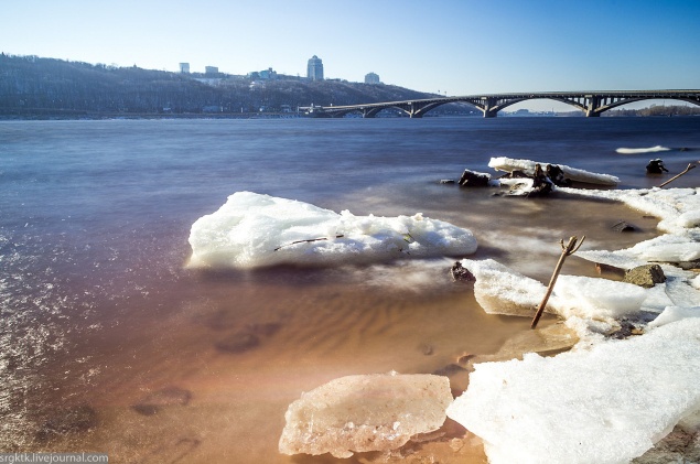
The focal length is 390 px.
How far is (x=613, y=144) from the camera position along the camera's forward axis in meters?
27.0

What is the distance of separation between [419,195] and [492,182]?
2390 mm

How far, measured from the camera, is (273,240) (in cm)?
535

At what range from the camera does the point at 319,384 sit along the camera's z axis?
287 centimetres

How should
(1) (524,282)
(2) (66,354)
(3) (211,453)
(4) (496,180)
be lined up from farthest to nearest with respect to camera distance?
(4) (496,180), (1) (524,282), (2) (66,354), (3) (211,453)

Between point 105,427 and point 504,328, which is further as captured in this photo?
point 504,328

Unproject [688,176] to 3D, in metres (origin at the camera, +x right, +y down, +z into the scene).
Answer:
(11.16, -1.82, 12.86)

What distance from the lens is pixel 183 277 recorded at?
16.1 feet

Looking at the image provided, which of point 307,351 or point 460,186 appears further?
point 460,186

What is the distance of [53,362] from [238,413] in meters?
1.79

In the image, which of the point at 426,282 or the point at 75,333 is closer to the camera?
the point at 75,333

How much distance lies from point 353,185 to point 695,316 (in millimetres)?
10266

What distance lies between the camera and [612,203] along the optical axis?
29.0 feet

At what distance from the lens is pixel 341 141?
110 feet

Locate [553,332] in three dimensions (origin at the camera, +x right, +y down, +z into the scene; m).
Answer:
(1.76, 0.87, 3.38)

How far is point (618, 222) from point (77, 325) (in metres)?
8.40

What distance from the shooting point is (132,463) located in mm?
2236

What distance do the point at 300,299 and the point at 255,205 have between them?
119 inches

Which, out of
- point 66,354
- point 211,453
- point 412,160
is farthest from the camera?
point 412,160

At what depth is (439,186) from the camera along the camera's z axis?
12.0 metres

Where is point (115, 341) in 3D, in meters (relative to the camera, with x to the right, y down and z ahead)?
(-2.10, 0.98, 3.50)

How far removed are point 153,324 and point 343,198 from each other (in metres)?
7.26

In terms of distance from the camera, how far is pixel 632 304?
3420 mm
